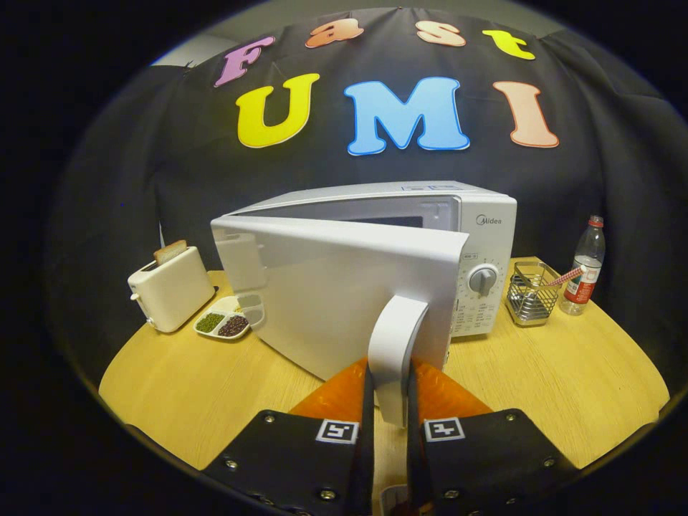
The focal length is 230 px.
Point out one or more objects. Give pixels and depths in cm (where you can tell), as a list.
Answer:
- divided dish [228,320]: 46.8 cm
- toaster [170,287]
- wire basket [531,294]
- bottle [584,266]: 19.9 cm

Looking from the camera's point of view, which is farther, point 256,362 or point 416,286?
point 256,362

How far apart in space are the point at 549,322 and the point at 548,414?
0.667 ft

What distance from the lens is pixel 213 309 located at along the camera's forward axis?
511mm

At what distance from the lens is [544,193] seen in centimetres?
45.4

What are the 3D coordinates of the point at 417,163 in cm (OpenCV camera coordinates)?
(19.0, -30.3, 57.8)

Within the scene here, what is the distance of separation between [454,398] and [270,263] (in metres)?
0.184

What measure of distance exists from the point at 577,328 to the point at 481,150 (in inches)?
21.90

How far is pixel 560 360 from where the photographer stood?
0.190m

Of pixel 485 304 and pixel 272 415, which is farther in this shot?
pixel 485 304

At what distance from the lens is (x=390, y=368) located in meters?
0.109

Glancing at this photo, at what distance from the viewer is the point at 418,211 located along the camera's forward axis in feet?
0.780

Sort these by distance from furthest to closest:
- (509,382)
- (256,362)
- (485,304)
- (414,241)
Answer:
(256,362) → (485,304) → (509,382) → (414,241)

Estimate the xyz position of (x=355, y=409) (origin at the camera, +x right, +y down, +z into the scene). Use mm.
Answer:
(1, 75, 82)

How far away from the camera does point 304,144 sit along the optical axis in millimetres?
631

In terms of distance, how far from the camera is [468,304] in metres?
0.279

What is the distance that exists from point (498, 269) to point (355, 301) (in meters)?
0.206

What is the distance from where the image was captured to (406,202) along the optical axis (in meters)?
0.237
